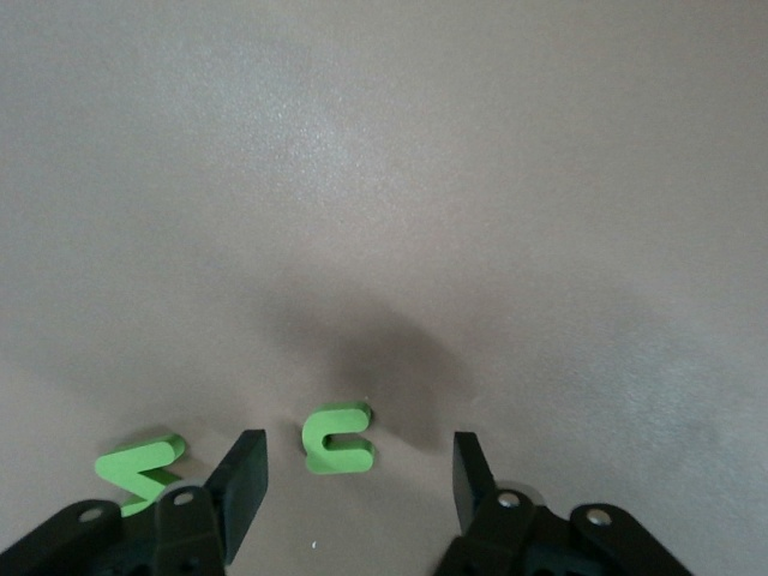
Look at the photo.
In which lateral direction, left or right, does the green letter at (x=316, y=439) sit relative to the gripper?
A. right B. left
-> B
